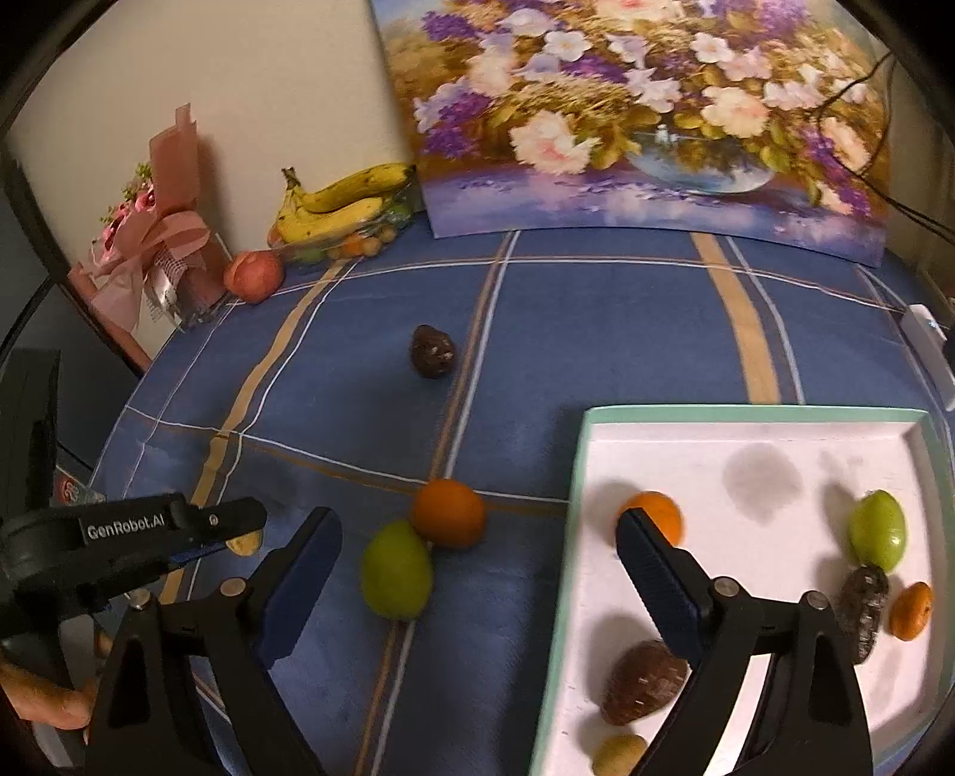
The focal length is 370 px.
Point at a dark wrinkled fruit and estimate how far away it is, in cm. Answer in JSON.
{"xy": [432, 352], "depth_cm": 24.0}
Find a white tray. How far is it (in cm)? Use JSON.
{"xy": [757, 418], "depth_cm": 15.9}
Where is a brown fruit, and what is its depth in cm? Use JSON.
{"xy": [641, 681], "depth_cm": 10.3}
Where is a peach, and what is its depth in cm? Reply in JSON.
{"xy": [254, 277], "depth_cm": 39.5}
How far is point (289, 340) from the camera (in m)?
0.339
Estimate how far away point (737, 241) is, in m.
0.275
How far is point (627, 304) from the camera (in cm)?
25.3
